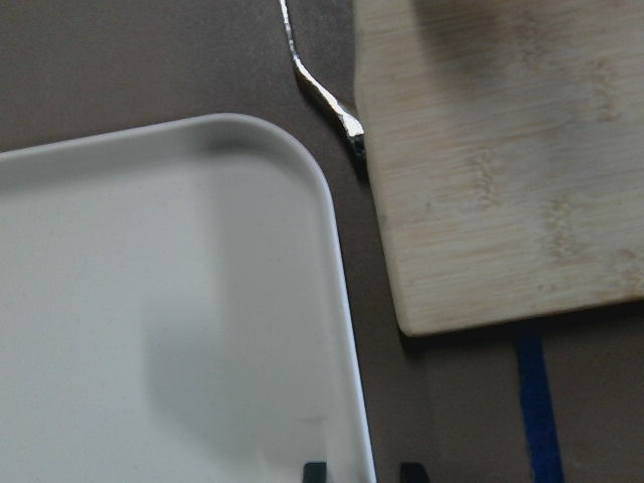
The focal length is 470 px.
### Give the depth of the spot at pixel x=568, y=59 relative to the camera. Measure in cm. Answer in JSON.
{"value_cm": 13.8}

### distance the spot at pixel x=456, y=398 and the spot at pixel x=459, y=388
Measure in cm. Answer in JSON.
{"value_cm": 0.4}

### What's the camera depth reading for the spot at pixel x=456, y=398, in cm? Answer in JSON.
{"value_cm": 15.6}

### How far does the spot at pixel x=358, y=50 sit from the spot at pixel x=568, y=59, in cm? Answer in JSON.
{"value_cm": 6.2}

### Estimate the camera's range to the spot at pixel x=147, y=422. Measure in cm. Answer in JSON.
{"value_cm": 16.3}

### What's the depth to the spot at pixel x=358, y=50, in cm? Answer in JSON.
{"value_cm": 14.4}

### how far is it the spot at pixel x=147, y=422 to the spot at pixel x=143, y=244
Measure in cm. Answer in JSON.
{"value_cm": 6.2}

